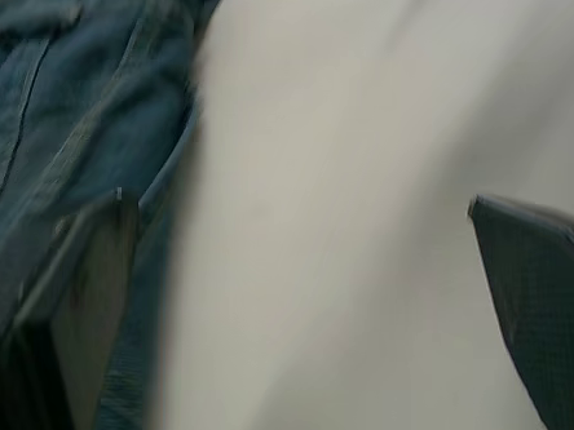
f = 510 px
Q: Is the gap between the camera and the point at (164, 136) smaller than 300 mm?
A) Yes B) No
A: A
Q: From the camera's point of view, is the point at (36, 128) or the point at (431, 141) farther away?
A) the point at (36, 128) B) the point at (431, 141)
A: A
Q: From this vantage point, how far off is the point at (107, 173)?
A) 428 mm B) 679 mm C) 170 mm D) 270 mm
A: C
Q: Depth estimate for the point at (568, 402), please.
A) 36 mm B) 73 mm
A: B
